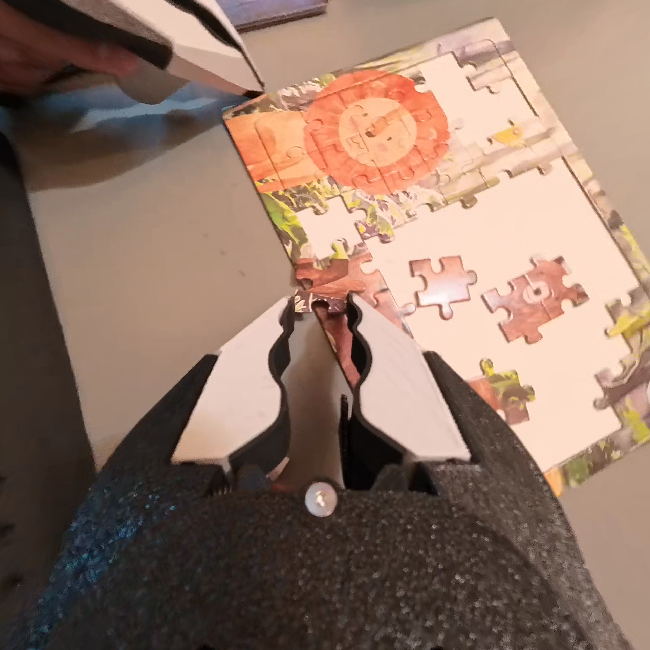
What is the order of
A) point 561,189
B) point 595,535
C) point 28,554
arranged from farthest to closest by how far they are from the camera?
point 561,189, point 595,535, point 28,554

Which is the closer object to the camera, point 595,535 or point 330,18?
point 595,535

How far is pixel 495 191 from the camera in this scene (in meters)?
0.184

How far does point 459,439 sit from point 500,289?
14.4 centimetres

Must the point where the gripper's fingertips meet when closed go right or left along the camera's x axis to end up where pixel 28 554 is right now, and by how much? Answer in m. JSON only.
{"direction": "left", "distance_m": 0.131}

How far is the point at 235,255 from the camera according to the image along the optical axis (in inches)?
6.61

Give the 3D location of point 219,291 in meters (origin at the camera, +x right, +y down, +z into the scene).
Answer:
(-0.063, -0.020, 0.164)

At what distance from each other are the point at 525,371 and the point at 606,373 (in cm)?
5.2

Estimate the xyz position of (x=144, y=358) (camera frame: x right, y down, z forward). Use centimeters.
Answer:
(-10.3, 1.9, 15.5)

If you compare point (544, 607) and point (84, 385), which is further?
point (84, 385)

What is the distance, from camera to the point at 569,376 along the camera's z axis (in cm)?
16.9

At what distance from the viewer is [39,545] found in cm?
12.3

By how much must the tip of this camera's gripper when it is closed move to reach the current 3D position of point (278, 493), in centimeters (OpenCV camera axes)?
(-0.8, 4.8, -10.0)

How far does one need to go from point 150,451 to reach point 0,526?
0.133m

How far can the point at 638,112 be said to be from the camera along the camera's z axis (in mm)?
200

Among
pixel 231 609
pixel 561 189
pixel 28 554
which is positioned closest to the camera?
pixel 231 609

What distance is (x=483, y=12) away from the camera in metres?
0.205

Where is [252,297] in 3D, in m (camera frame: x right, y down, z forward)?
(-0.044, -0.017, 0.165)

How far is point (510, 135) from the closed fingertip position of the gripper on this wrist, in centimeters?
18.0

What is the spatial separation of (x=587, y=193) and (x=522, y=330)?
11.1 cm

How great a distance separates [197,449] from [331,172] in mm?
176

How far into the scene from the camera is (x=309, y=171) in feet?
0.585

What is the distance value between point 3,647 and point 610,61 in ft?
1.618

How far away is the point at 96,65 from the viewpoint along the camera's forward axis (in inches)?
5.20

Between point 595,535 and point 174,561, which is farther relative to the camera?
point 595,535

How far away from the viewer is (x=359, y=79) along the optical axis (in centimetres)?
19.0

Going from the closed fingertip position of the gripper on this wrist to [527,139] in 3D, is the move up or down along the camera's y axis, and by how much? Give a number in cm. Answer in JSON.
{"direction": "up", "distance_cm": 11.5}
